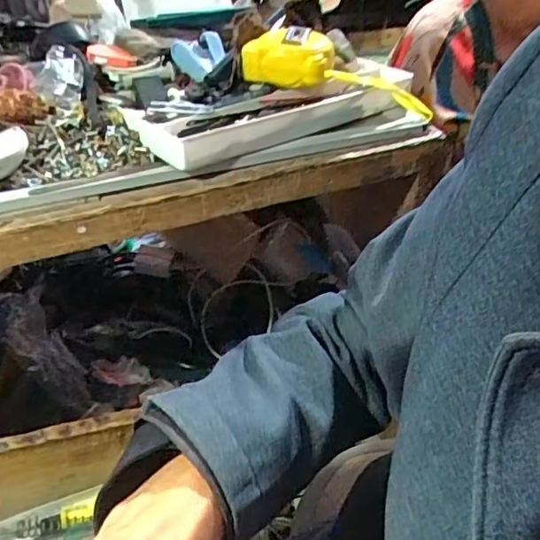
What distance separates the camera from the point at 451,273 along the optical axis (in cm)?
29.3

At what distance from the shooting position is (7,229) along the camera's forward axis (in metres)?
0.424

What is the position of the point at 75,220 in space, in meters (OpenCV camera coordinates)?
(-0.150, -0.038, 0.440)

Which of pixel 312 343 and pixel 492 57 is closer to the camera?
pixel 312 343

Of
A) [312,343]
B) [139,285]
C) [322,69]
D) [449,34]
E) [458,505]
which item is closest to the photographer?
[458,505]

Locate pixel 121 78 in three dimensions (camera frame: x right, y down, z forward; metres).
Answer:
(-0.141, -0.182, 0.541)

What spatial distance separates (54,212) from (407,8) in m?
2.295

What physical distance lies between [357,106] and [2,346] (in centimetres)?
51.5

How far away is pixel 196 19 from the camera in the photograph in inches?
23.26

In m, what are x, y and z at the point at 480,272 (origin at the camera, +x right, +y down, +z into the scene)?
(0.102, 0.001, 0.276)

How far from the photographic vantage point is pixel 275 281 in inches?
32.69

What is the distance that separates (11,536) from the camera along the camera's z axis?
426 mm

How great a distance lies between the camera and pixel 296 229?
836mm

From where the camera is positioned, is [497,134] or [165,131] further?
[165,131]

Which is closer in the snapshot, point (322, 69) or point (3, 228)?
point (3, 228)

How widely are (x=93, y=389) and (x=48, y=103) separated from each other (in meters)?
0.370

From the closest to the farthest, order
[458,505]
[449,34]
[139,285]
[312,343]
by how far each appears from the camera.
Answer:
[458,505], [312,343], [139,285], [449,34]

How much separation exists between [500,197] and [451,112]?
0.898 metres

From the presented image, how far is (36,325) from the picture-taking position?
0.719m

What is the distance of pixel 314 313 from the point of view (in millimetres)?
430

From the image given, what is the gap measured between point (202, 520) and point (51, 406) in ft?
1.517

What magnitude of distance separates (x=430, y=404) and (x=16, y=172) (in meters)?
0.356

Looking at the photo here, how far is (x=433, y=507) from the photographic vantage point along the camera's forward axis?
0.928 ft
